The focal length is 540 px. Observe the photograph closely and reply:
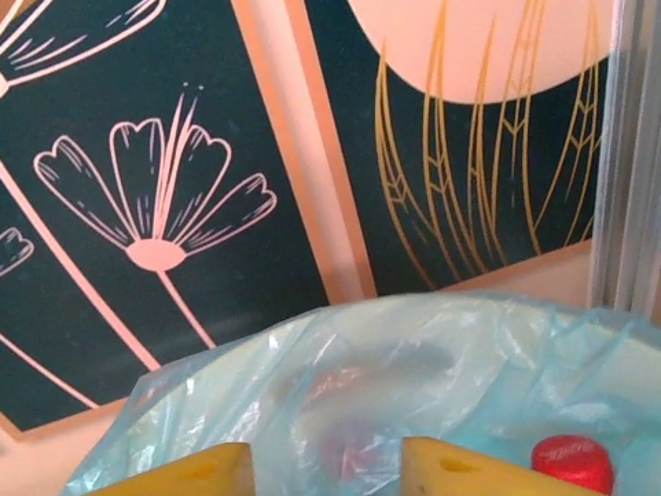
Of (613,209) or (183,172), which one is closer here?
(183,172)

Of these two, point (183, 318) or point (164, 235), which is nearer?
point (164, 235)

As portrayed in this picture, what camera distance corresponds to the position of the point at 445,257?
484mm

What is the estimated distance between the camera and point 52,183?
362 mm

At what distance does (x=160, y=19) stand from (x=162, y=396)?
22.5 centimetres

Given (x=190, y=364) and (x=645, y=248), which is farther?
(x=645, y=248)

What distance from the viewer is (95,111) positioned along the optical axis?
34.4 centimetres

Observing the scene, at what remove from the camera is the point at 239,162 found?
38.7cm

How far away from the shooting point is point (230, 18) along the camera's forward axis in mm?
332

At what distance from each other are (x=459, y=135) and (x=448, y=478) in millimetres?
372

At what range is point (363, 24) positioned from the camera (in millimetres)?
354

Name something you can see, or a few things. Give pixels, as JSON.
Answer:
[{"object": "red cap", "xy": [568, 462]}]

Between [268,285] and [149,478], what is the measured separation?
381 millimetres

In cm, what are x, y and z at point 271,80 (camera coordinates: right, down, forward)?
(-3.9, -11.0, 36.0)

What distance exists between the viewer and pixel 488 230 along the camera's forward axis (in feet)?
1.563

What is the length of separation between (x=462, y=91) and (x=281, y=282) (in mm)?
205

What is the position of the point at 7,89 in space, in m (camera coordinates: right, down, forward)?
(-0.196, -0.096, 0.324)

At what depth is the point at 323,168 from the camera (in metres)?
0.405
